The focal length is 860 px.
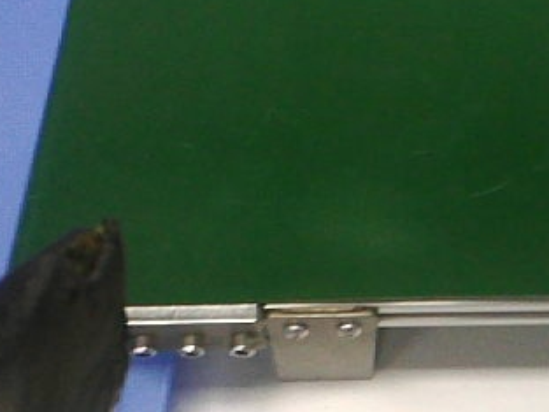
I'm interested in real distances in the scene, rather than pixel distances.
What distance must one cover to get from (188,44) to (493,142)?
4.37 inches

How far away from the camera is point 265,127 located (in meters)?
0.285

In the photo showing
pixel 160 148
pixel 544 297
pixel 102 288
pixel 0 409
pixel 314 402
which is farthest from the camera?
pixel 314 402

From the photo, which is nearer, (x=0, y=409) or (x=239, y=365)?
(x=0, y=409)

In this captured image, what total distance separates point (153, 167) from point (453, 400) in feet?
0.426

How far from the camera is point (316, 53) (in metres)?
0.296

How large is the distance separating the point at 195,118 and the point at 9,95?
12.2 centimetres

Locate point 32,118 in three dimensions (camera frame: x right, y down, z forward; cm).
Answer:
(-9.9, -3.7, 36.8)

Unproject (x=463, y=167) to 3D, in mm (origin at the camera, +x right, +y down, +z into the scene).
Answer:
(60, -12, 272)

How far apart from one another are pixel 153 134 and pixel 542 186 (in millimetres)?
127

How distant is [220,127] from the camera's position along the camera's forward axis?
28.7cm

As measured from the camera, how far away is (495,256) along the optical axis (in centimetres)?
25.8

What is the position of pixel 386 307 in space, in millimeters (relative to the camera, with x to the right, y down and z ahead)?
(33, 29, 255)

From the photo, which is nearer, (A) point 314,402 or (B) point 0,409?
(B) point 0,409

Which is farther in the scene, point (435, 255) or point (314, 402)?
point (314, 402)

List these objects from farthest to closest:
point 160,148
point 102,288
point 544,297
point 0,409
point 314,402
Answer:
point 314,402
point 160,148
point 544,297
point 102,288
point 0,409

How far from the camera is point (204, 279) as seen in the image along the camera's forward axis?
26.4 cm

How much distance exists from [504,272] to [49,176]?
0.477 ft

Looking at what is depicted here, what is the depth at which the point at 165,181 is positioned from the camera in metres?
0.280

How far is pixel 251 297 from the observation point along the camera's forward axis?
260mm

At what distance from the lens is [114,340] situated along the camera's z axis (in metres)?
0.113

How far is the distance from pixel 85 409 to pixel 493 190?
7.40 inches

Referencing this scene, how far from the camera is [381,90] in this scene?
0.941 feet
